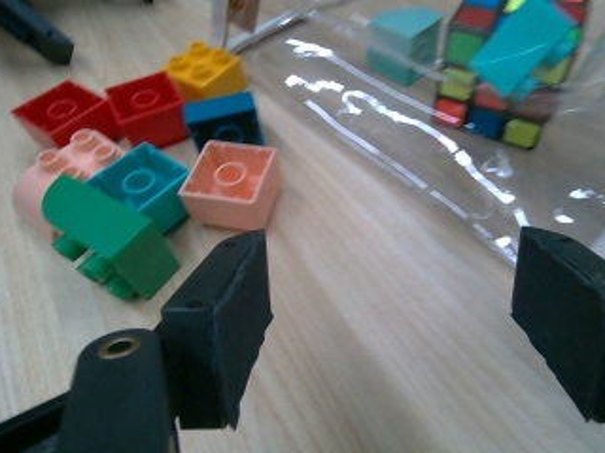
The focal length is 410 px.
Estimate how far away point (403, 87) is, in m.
0.243
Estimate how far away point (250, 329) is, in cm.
8.2
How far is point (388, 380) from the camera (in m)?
0.144
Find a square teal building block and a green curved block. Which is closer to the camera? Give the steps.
Square teal building block: at (405, 27), depth ~ 22.3 cm
Green curved block: at (133, 265), depth ~ 14.7 cm
Comparison: 14.7 < 22.3
Closer: green curved block
